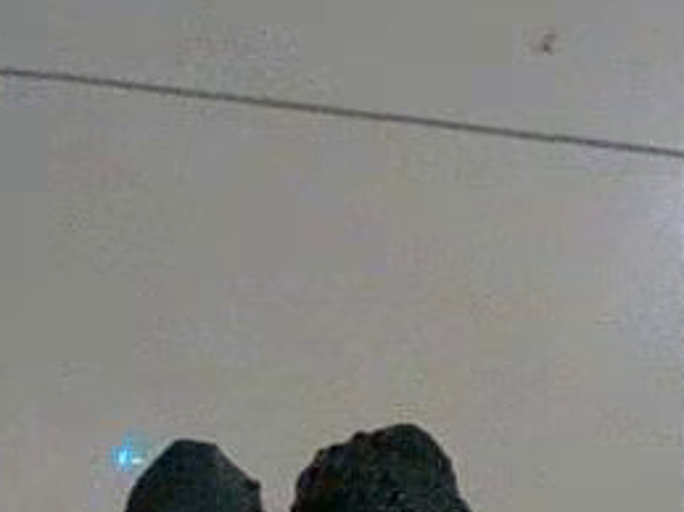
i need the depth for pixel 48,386 0.598 meters
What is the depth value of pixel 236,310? 0.619 meters
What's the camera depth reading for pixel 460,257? 0.645 meters
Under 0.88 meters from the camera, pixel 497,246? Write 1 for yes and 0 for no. 1
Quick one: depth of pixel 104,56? 0.629 meters
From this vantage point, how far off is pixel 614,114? 0.665 meters
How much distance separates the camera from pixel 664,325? 0.656 meters
